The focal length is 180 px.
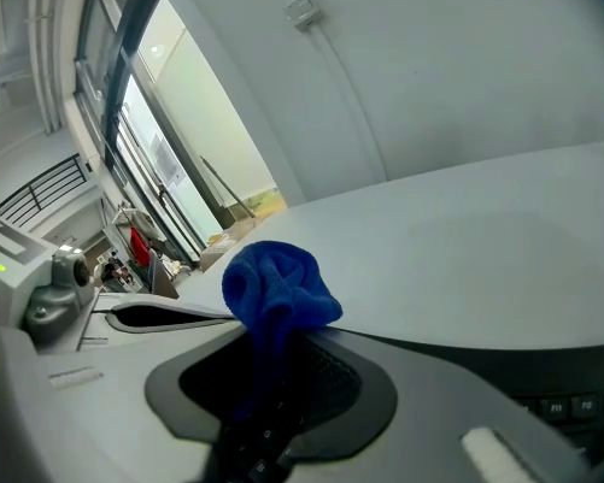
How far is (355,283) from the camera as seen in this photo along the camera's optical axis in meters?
0.20

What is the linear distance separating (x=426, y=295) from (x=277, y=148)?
0.59 metres

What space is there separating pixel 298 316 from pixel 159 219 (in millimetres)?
3058

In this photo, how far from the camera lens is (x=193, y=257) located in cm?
264.9

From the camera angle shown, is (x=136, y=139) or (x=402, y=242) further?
(x=136, y=139)

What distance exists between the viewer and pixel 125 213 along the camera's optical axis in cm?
193.3

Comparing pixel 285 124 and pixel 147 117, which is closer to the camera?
pixel 285 124

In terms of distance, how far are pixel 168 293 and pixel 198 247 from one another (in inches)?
64.14

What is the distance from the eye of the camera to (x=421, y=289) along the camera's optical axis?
158 millimetres

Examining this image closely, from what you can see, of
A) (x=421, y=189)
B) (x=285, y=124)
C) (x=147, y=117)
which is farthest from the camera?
(x=147, y=117)

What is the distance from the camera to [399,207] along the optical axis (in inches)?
11.66

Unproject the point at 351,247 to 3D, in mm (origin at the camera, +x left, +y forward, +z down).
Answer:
(-72, 267, 9)

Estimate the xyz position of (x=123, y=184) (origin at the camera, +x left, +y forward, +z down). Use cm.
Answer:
(336.8, 239.7, -105.9)

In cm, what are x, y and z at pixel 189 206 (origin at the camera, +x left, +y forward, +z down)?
(119.3, 170.0, -37.0)

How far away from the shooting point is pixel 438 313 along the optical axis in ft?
0.43

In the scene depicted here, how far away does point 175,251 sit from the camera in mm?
2625

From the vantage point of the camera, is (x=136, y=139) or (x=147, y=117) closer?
(x=147, y=117)

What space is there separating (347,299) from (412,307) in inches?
2.56

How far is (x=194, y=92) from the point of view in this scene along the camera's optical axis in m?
0.88

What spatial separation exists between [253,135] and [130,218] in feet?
9.03

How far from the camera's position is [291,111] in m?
0.49

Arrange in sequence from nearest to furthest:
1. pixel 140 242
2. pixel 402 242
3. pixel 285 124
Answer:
pixel 402 242, pixel 285 124, pixel 140 242

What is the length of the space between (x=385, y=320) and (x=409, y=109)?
50.5 cm
